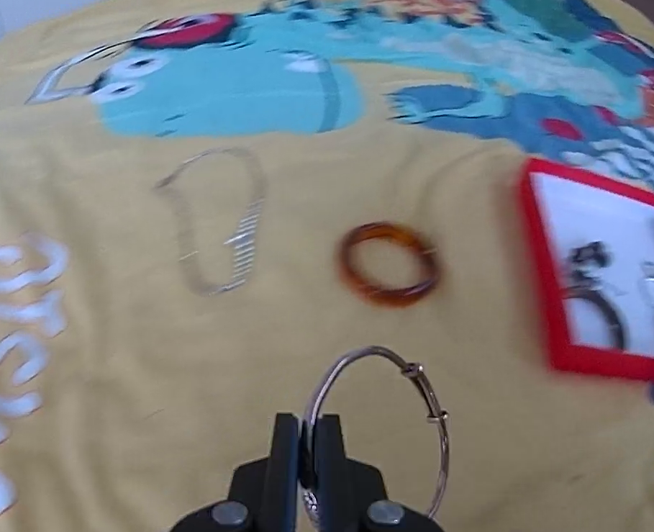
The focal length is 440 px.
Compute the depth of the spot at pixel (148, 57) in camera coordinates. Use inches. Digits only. 22.8
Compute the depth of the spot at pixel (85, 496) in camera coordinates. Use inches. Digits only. 7.7
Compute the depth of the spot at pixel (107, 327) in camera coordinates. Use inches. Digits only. 11.0
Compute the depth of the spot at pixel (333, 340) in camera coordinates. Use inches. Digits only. 11.3
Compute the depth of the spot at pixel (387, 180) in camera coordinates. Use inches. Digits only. 15.5
